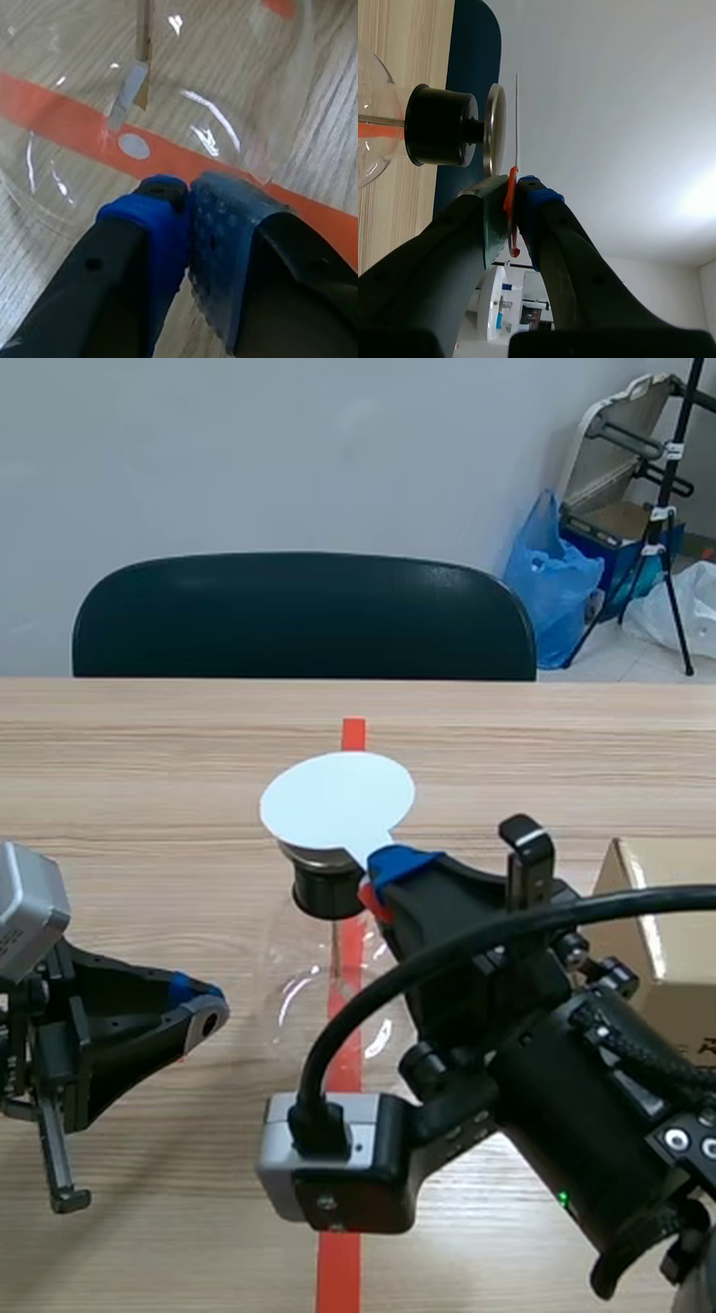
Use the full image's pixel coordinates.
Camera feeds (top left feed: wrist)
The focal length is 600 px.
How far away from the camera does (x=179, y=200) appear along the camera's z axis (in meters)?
0.117

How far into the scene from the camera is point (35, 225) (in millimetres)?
188

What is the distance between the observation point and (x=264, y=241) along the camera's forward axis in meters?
0.099

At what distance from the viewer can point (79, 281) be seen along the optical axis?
0.086 meters

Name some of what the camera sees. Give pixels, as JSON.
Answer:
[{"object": "flask", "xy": [146, 59]}]

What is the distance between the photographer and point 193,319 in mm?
174

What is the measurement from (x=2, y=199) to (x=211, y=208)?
0.334ft

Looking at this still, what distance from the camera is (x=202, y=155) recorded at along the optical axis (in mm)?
208

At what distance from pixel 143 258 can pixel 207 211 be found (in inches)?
0.76

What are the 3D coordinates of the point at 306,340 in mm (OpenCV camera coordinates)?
(18, 23, 87)

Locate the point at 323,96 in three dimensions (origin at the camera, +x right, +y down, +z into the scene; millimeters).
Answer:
(57, -33, 240)

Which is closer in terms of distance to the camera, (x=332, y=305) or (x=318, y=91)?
(x=332, y=305)

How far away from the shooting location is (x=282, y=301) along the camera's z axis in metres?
0.094

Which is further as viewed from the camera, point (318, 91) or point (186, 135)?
point (318, 91)

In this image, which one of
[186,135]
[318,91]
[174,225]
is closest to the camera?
[174,225]

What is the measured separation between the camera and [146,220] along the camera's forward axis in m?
0.104

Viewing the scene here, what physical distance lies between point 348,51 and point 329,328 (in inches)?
7.85

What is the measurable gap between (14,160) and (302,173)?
0.328 ft
